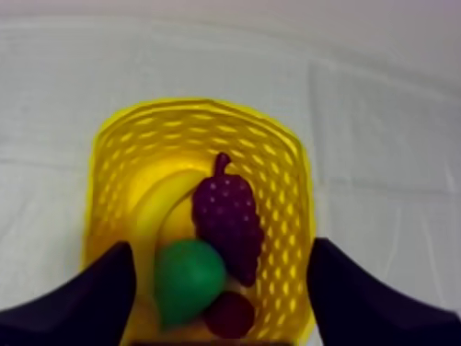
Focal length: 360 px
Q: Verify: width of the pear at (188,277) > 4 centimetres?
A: yes
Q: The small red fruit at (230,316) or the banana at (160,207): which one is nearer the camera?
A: small red fruit
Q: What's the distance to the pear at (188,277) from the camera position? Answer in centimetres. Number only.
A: 27.7
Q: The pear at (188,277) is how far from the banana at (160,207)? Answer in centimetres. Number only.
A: 9.4
